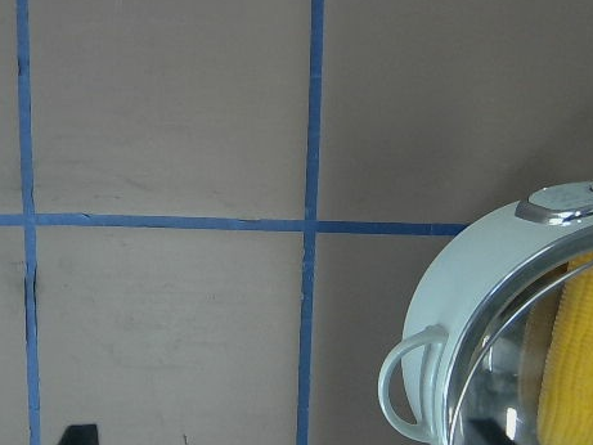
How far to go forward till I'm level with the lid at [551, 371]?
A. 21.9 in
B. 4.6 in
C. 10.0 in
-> C.
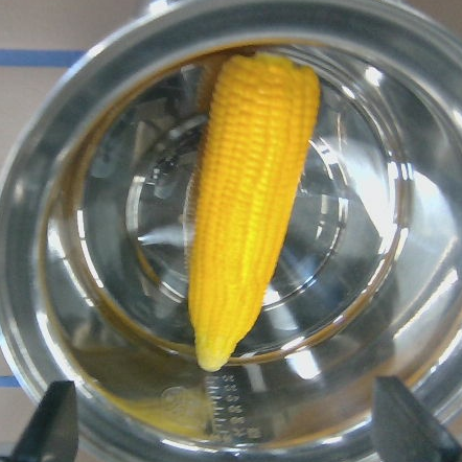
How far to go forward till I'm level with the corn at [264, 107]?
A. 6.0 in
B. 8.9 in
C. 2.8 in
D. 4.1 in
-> C.
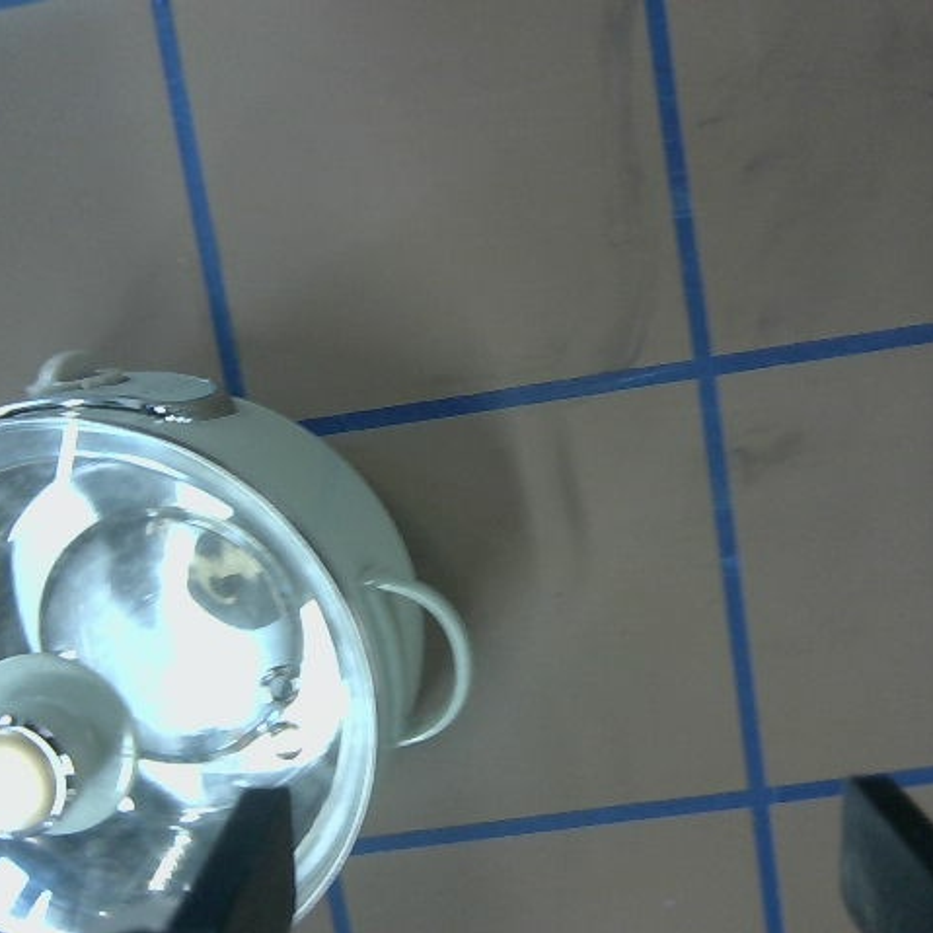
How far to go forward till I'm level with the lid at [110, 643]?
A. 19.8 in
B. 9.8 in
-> B.
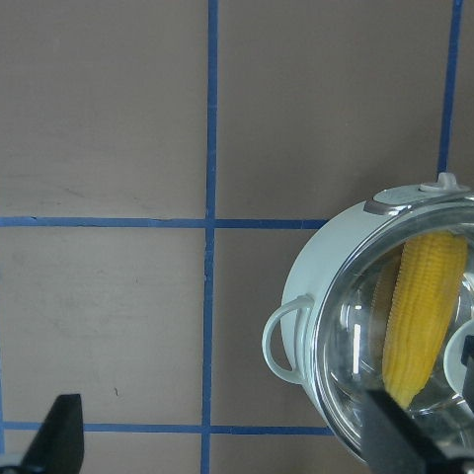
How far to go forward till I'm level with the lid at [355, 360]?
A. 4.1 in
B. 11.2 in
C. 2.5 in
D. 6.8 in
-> B.
